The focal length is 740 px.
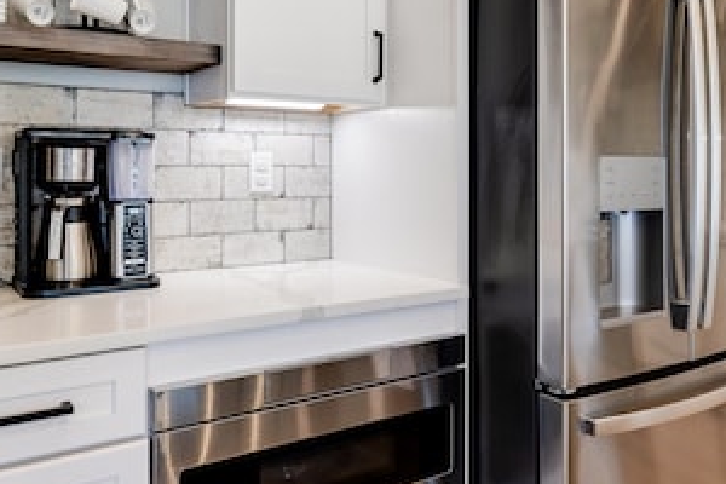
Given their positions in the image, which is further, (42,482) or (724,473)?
(724,473)

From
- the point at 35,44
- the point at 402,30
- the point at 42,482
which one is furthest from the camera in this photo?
the point at 402,30

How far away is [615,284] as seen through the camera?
1750 millimetres

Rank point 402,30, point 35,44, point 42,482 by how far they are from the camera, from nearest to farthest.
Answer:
point 42,482 < point 35,44 < point 402,30

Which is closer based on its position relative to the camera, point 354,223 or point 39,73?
point 39,73

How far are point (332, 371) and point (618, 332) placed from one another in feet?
2.22

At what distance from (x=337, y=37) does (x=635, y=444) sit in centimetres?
123

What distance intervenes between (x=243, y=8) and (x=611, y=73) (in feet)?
2.88

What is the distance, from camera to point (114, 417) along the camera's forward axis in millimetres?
1338

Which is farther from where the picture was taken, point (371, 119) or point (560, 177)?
point (371, 119)

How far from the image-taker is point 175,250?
2.02m

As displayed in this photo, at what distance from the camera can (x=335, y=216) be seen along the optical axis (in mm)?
2279

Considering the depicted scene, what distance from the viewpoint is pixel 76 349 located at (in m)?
1.28

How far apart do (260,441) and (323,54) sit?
95 cm

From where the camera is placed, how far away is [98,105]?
187 cm

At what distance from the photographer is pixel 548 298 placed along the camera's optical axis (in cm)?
166

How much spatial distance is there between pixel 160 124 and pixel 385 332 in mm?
832

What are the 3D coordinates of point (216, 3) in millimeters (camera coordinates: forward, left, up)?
(1793, 360, 590)

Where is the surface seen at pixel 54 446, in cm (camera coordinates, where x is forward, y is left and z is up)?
(129, 52, -34)

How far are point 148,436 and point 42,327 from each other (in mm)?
275

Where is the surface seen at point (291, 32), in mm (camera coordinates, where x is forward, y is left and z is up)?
(1805, 176, 522)

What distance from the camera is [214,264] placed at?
6.85 ft

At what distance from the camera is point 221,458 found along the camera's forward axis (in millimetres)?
1466
